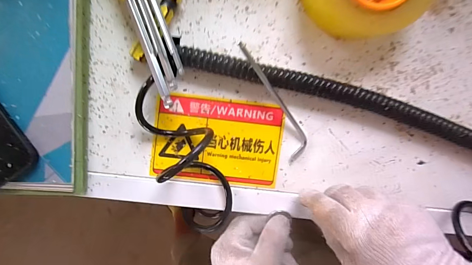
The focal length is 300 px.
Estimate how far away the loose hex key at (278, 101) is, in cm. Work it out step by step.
Edge pixels: (242, 42), (295, 161)
Physical size ≈ 14.3 cm
Size in the image = √((295 - 242)² + (161 - 42)²) = 130 px
Depth = focal length · physical size / size in the image = 300 · 14.3 / 130 = 33.0 cm
